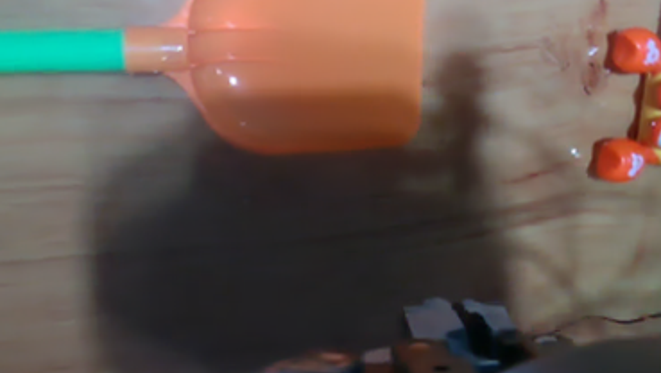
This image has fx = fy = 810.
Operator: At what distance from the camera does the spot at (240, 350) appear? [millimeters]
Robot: 445 mm
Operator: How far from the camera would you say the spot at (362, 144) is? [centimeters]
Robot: 39.0 cm
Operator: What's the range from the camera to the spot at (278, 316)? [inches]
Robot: 17.4 in
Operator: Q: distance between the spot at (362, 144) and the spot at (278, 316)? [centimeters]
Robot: 11.3 cm
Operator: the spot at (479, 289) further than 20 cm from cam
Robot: yes
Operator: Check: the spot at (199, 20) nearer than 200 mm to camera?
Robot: no
